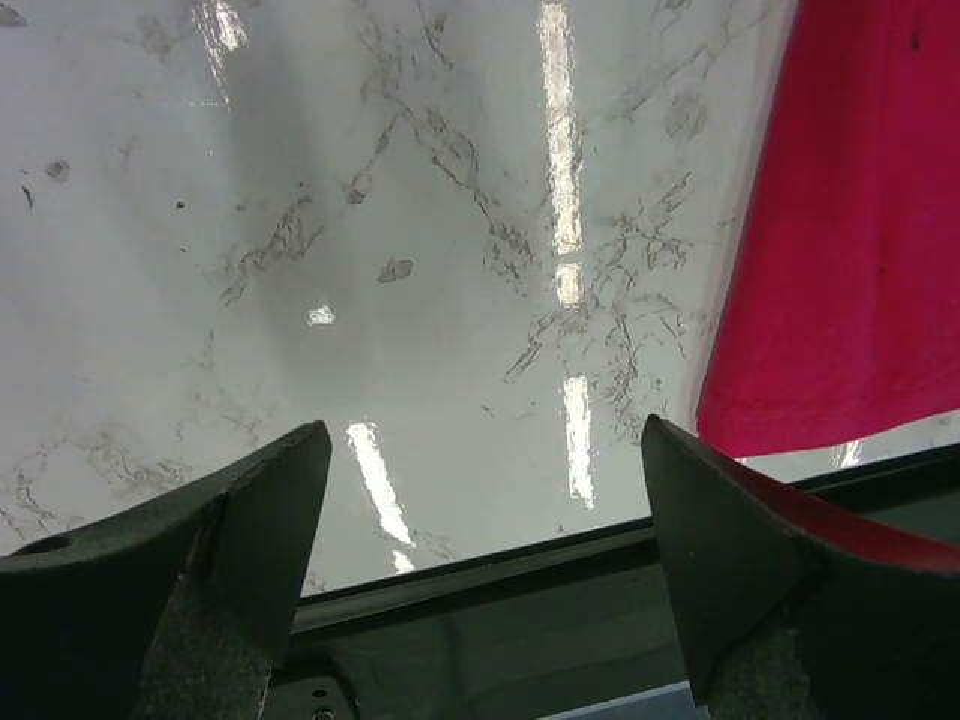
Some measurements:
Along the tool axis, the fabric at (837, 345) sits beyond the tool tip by 53 millimeters.
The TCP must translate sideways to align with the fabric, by 124 millimeters right.
